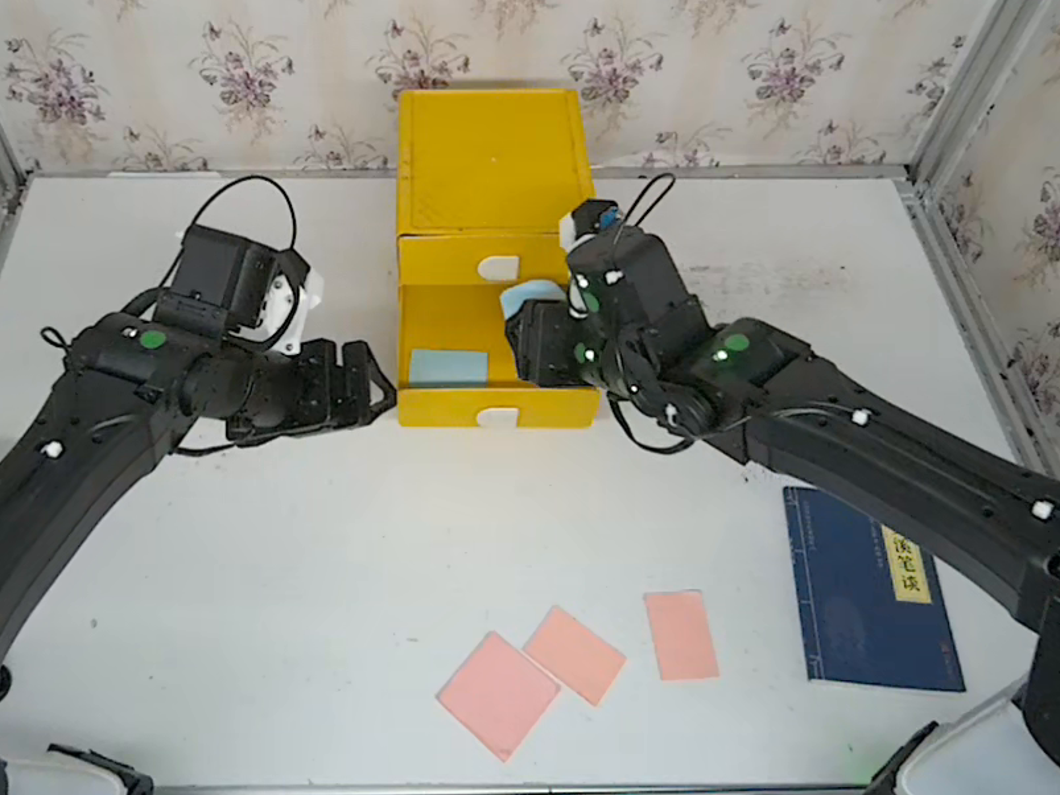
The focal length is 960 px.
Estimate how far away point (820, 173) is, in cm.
127.4
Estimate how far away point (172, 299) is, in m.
0.634
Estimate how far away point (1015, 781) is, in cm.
55.0
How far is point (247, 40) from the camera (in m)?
1.131
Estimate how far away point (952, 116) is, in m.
1.193
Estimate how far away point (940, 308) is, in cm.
111.9
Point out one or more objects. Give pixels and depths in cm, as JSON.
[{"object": "pink sticky pad", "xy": [566, 649], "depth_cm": 86.6}, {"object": "pink sticky pad large", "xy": [498, 692], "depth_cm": 83.8}, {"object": "dark blue book", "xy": [858, 630], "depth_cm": 86.0}, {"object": "pink sticky pad", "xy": [680, 629], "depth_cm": 87.7}]
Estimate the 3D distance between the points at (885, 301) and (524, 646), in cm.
59.5
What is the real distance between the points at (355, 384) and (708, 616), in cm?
42.1
